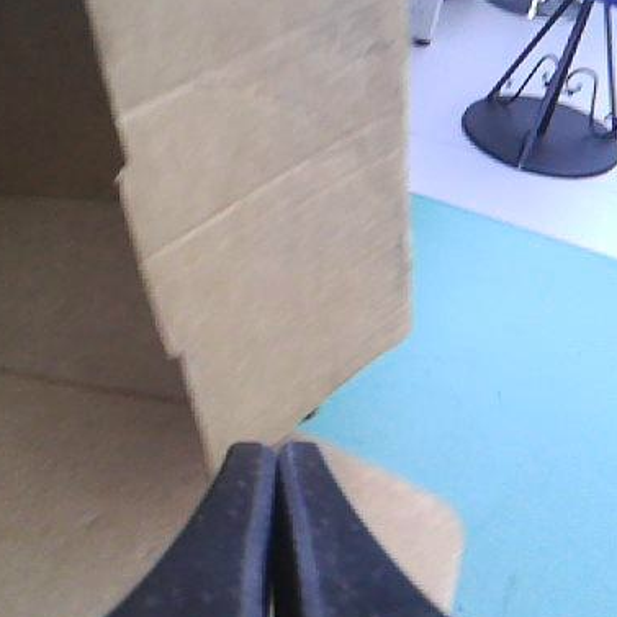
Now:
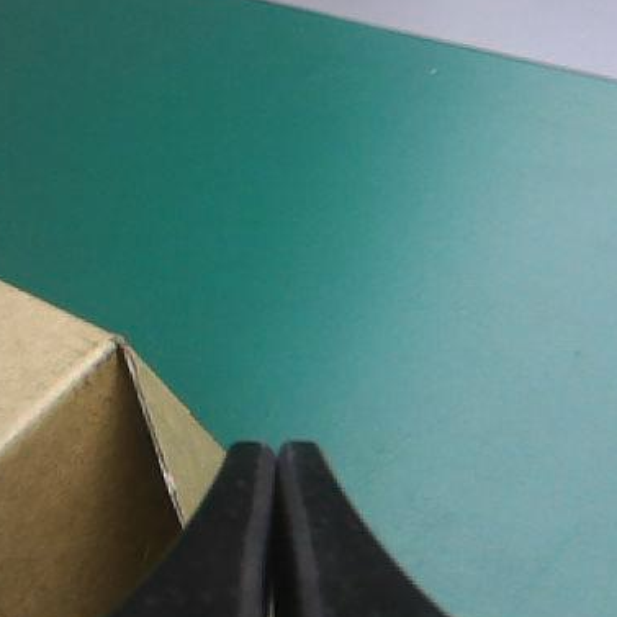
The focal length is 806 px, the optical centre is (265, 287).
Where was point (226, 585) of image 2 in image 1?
on the gripper
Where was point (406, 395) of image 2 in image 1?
[389, 399]
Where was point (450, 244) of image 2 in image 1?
[415, 308]
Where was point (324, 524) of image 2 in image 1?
on the gripper
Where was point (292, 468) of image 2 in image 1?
on the gripper
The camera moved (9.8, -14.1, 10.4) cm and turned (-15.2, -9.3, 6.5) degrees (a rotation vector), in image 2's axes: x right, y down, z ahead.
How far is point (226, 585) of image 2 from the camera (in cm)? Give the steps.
Same point in image 1: it moves with the camera, so can't triangulate
Estimated depth ≈ 8.1 cm
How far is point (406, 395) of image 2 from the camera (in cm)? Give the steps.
Same point in image 1: (389, 399)
Lens distortion: small
Corrected for the turn = (389, 399) rotated by (15.2, 9.3, -6.5) degrees = (528, 161)
Parallax in y = 161 − 395 = -234 px
Pixels from centre = 161 − 287 = -126 px
Depth = (focal length × move down − pixels from centre × move ahead) / parallax = (806 × (-14.1) − (-126) × 10.4) / (-234) = (-11364.6 − (-1310.4)) / (-234) = -10054.2 / (-234) = 43.0 cm
